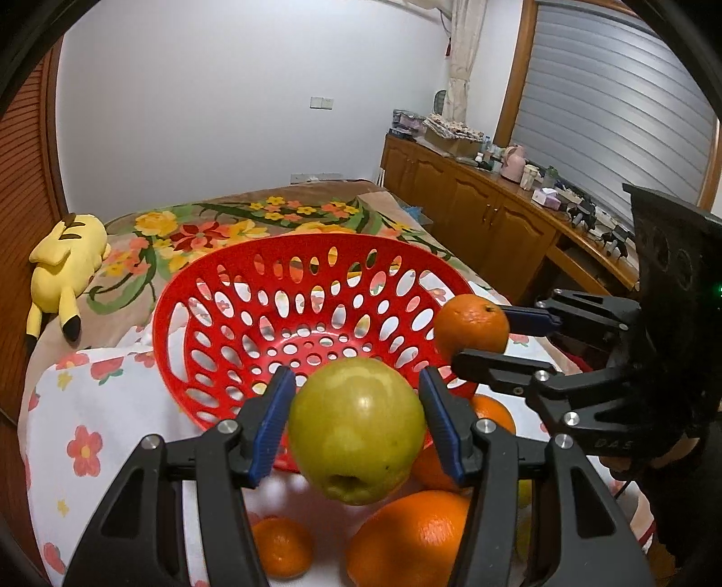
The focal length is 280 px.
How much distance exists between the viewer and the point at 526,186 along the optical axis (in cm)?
133.9

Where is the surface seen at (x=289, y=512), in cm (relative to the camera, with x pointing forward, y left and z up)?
(15.9, 5.2, -16.1)

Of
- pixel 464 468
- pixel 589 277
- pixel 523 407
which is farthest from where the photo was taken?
pixel 589 277

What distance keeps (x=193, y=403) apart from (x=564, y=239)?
4.832ft

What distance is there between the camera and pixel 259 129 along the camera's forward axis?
5.073ft

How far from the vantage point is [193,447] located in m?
0.066

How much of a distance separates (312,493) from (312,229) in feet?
3.167

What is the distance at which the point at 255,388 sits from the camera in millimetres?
233

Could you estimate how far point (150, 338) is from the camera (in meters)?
0.437

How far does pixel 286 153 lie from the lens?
5.796ft

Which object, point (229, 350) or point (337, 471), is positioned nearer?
point (337, 471)

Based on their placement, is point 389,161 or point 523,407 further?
point 389,161

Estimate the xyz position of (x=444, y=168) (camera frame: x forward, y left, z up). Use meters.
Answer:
(1.574, -0.546, 0.836)

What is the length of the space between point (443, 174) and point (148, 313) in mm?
1713

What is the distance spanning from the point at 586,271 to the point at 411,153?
4.681 ft

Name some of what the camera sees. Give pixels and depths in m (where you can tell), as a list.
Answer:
- red perforated basket (253, 342): 0.263 m
- yellow-green apple (356, 428): 0.081 m
- flowered white cloth (90, 428)
- yellow plush toy (65, 267)

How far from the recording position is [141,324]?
551 mm

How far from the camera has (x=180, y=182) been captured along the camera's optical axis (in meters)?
1.499
